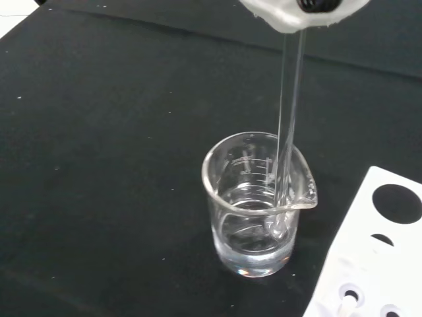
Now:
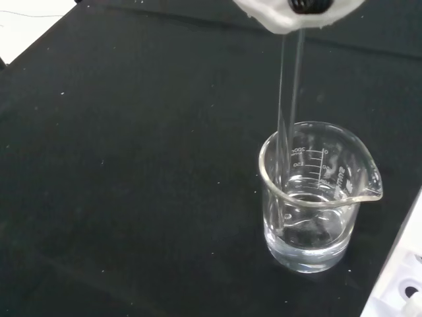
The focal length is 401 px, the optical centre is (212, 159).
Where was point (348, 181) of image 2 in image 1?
[290, 189]
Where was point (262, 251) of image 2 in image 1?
[211, 256]
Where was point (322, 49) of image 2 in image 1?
[279, 59]
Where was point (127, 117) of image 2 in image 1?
[84, 123]
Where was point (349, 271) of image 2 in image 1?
[293, 275]
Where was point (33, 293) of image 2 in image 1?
out of view
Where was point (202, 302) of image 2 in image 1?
[150, 307]
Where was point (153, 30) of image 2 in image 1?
[114, 35]
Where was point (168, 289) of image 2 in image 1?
[117, 295]
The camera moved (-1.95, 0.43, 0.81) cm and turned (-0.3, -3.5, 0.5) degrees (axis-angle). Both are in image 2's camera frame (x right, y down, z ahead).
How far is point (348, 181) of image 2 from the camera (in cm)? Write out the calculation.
In image 1: (290, 189)
Lens distortion: small
Without the rotation = (290, 189) rotated by (0.3, 3.5, -0.5) degrees = (316, 186)
Disparity in x = 316 − 348 = -32 px
Pixels from centre = 316 − 212 = 104 px
Depth = (focal length × move right − pixels from centre × move ahead) / disparity = (401 × (-1.95) − 104 × 0.81) / (-32) = (-781.95 − 84.24) / (-32) = -866.19 / (-32) = 27.1 cm
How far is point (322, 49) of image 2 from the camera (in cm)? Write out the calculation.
In image 1: (279, 59)
Lens distortion: small
Without the rotation = (279, 59) rotated by (0.3, 3.5, -0.5) degrees = (304, 55)
Disparity in x = 304 − 322 = -18 px
Pixels from centre = 304 − 212 = 92 px
Depth = (focal length × move right − pixels from centre × move ahead) / disparity = (401 × (-1.95) − 92 × 0.81) / (-18) = (-781.95 − 74.52) / (-18) = -856.47 / (-18) = 47.6 cm
